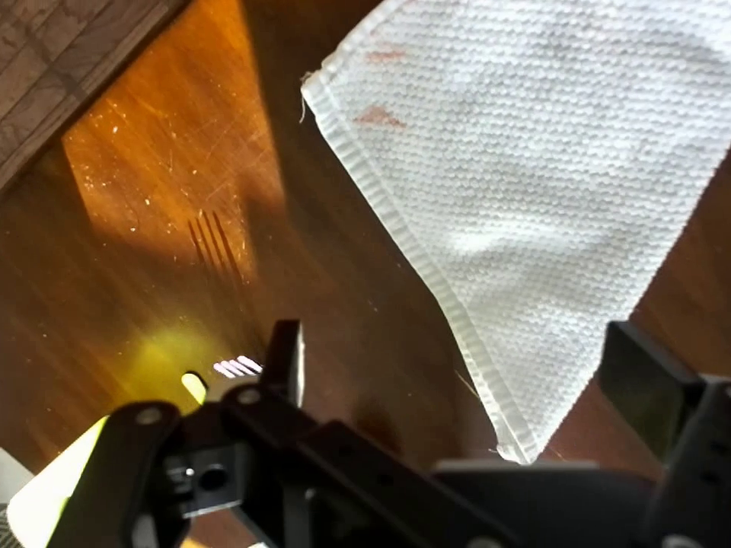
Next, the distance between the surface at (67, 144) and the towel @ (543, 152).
26.1 cm
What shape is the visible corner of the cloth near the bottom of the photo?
Pointed, like a triangle's tip
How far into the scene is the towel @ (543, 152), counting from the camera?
27.7 cm
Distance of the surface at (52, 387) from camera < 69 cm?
yep
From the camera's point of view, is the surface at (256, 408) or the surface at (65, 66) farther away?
the surface at (65, 66)
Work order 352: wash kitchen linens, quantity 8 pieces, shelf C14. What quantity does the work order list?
8 pieces
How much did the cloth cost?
The photo can't show that.
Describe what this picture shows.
A white textured cloth with a few reddish stains lies on a sunlit brown wooden surface, with the black parts of a gripper along the bottom edge.
